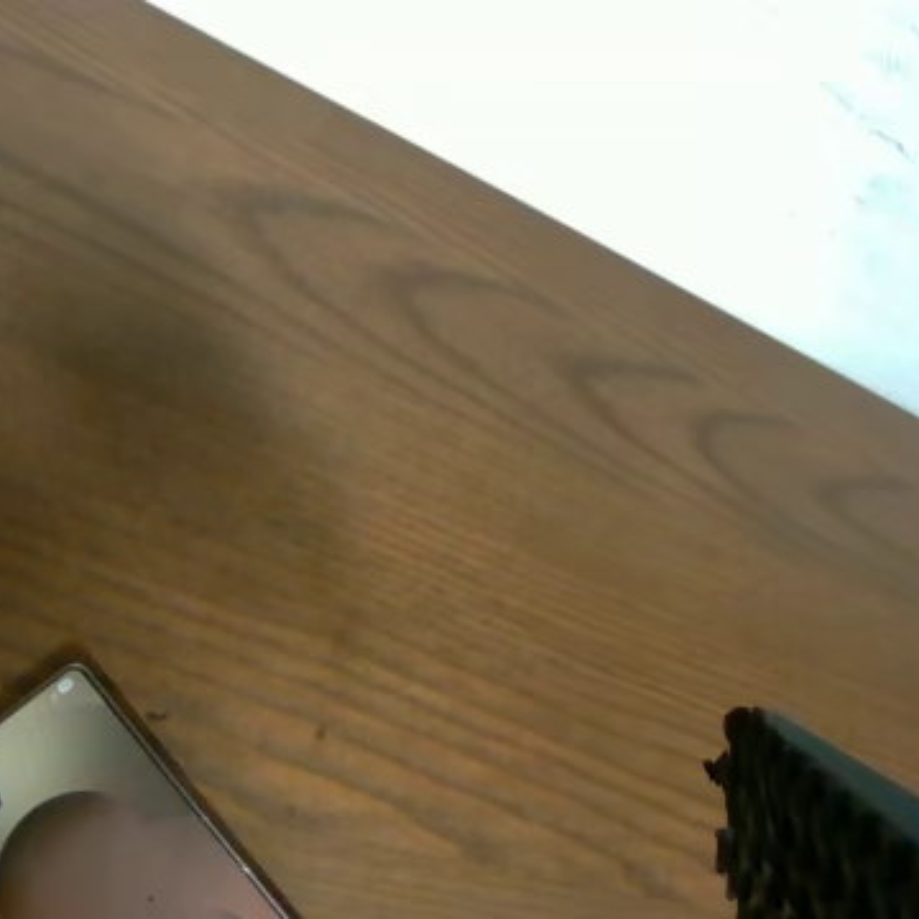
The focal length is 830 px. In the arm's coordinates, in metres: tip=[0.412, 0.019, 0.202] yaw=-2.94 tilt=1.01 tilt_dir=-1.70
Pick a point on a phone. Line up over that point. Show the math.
Phone: pixel (105, 846)
Spot straight below the gripper: (66, 829)
Gap right in the picture ≈ 0.013 m
Gap up in the picture ≈ -0.005 m
Picture right, in the arm's axes = (cos(yaw), sin(yaw)) = (cos(-2.94), sin(-2.94)) = (-0.980, -0.200)
Picture up, in the arm's axes = (-sin(yaw), cos(yaw)) = (0.200, -0.980)
Move = gap right × picture right + gap up × picture up = 0.013 × (-0.980, -0.200) + (-0.005) × (0.200, -0.980) = (-0.014, 0.002) m
New position = tip + move = (0.412, 0.019) + (-0.014, 0.002) = (0.398, 0.021) m
Length of the move = √((-0.014)² + 0.002²) = 0.014 m
Lined up to begin with (within 0.02 m)? 0.014 < 0.02, so yes
